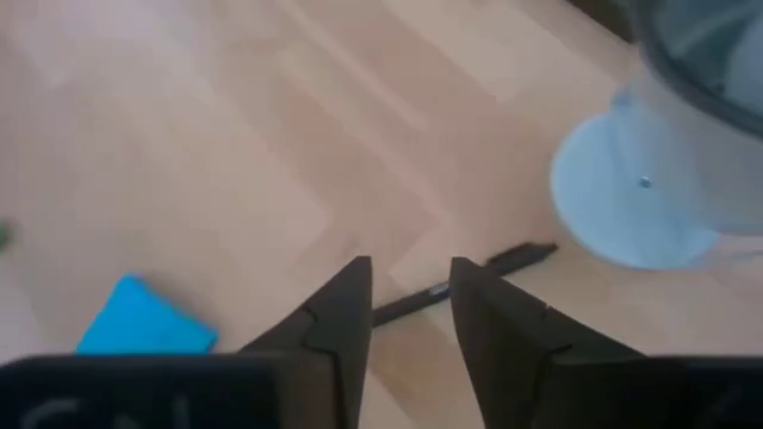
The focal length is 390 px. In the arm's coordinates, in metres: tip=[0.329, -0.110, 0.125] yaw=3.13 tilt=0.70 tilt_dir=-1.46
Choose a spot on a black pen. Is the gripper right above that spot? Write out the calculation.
Black pen: pixel (518, 259)
Where the gripper would land: (423, 316)
Offset right in the picture: about 0.059 m
Offset up in the picture: about 0.033 m
Picture right, in the arm's axes = (cos(yaw), sin(yaw)) = (cos(3.13), sin(3.13)) = (-1.000, 0.012)
Picture up, in the arm's axes = (-sin(yaw), cos(yaw)) = (-0.012, -1.000)
Move = offset right * picture right + offset up * picture up = 0.059 * (-1.000, 0.012) + 0.033 * (-0.012, -1.000) = (-0.059, -0.032) m
Target = tip + move = (0.329, -0.110) + (-0.059, -0.032) = (0.270, -0.142) m
Length of the move = sqrt((-0.059)^2 + (-0.032)^2) = 0.067 m
Lined up (within 0.02 m)? 0.067 >= 0.02, so no
